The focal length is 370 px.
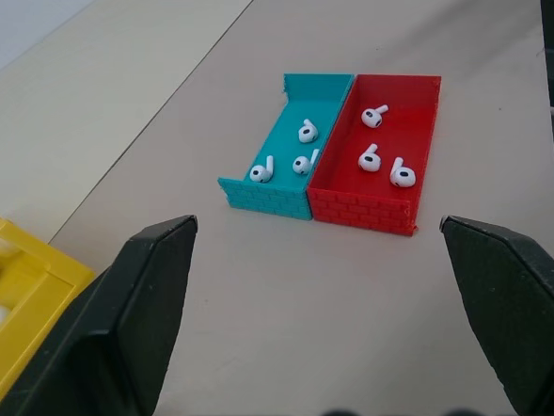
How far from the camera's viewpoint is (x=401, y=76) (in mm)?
319

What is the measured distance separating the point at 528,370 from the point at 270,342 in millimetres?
174

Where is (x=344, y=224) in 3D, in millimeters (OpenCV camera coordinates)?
(48, 12, 264)

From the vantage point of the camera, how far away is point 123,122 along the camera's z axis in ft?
1.412

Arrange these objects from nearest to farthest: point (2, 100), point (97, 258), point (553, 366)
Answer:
point (553, 366)
point (97, 258)
point (2, 100)

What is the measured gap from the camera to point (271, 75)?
42.6cm

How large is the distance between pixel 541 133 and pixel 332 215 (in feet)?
0.589

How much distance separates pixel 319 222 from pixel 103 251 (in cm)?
17.9

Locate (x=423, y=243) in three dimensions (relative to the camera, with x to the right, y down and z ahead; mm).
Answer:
(97, 23, 243)

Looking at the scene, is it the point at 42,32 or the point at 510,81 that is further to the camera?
the point at 42,32

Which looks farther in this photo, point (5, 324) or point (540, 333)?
point (5, 324)

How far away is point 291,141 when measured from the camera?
339 mm

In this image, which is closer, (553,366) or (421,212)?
(553,366)

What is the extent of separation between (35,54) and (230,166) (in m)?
0.525

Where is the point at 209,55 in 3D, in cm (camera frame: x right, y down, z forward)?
(-9.0, -20.3, 49.2)

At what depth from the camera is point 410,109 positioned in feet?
1.080

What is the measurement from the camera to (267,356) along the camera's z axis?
0.221 metres

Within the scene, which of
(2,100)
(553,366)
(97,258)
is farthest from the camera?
(2,100)

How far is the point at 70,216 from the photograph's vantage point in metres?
0.346

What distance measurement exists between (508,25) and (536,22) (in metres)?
0.026

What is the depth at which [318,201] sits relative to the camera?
0.259 metres

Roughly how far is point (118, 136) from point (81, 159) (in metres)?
0.046

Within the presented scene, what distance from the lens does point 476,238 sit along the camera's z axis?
0.083 m
